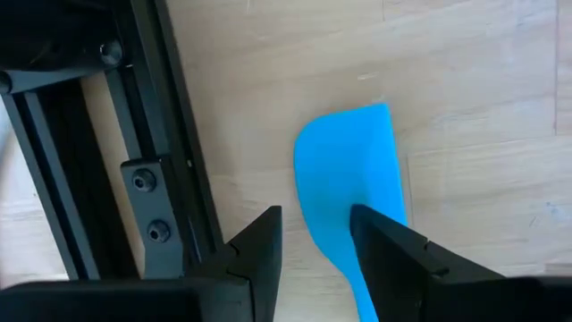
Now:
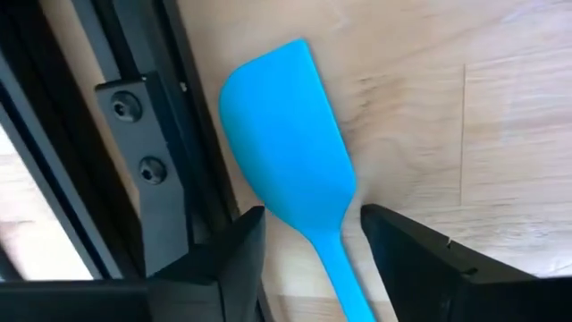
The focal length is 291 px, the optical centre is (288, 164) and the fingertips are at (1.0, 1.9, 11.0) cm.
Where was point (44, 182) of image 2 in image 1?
[61, 236]
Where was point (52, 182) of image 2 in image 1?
[68, 236]
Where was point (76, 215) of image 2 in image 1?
[84, 265]
